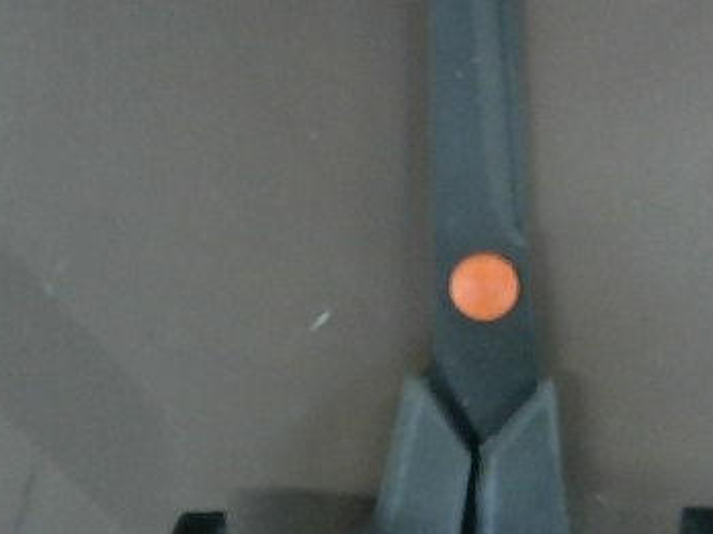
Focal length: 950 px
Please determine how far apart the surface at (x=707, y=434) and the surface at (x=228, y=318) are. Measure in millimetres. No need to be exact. 78
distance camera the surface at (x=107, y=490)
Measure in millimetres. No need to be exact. 150
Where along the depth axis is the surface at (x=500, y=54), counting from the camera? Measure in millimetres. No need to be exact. 140
